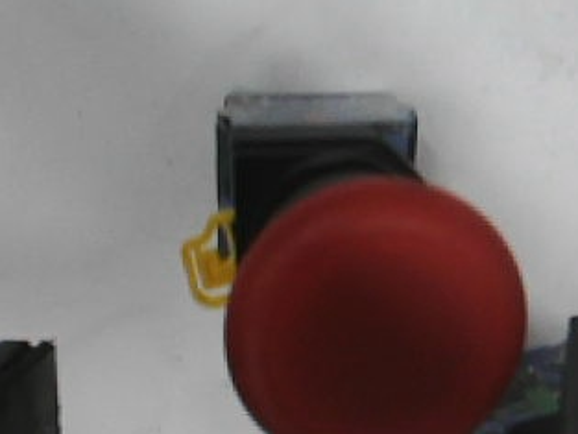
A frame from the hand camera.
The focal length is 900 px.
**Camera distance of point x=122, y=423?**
I'd estimate 19.8 centimetres.

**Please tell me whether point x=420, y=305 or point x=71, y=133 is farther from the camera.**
I think point x=71, y=133.

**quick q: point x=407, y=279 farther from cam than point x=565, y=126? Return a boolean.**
false

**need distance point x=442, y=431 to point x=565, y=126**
I get 9.2 centimetres.

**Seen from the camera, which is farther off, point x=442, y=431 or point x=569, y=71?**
Probably point x=569, y=71.

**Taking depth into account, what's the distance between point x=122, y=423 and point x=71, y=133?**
6.5 centimetres or so.

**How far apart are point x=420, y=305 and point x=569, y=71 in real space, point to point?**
Close to 9.3 centimetres.

